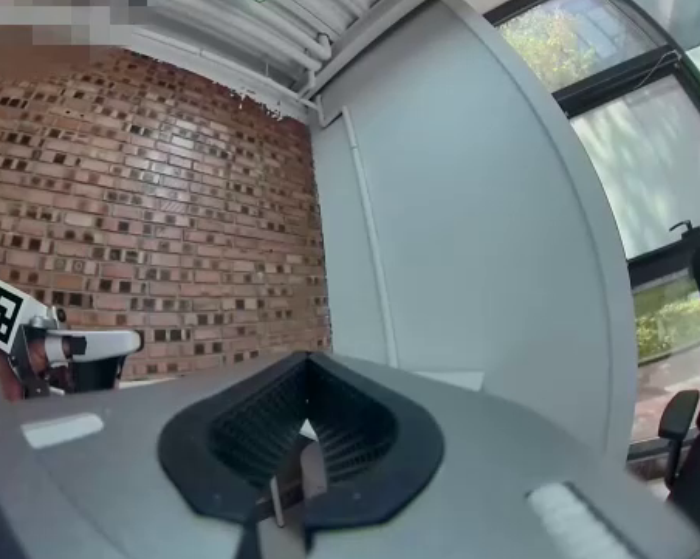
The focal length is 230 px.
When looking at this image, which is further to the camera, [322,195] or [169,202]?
[322,195]

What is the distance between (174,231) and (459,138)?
1331 millimetres

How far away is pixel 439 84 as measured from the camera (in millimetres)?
930

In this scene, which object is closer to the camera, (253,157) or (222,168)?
(222,168)

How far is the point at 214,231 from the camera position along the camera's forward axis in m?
0.945

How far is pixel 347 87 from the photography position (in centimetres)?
132.7

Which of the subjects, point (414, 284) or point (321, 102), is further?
point (321, 102)

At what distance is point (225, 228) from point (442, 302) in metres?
1.041

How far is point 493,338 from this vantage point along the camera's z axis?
86.8cm

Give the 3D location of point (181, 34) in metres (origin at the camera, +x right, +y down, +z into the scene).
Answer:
(-1.111, -1.666, 0.799)

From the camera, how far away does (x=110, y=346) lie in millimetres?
164

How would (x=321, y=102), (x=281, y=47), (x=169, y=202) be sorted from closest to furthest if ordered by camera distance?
1. (x=169, y=202)
2. (x=281, y=47)
3. (x=321, y=102)

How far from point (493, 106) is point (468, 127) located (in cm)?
15.1

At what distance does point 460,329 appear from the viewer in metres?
0.953

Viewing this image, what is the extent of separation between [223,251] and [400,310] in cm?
87.6

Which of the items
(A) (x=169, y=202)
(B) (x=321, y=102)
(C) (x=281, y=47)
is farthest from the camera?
(B) (x=321, y=102)

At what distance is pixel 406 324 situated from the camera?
111.0cm

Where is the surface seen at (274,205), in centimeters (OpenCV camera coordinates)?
(-42.4, -42.0, 123.2)

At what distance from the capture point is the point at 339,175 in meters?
1.387

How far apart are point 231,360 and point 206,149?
3.455 ft

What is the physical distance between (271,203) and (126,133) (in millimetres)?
835

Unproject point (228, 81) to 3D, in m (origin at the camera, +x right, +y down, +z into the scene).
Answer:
(-0.762, -1.281, 1.046)

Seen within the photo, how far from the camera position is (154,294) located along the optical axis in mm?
723
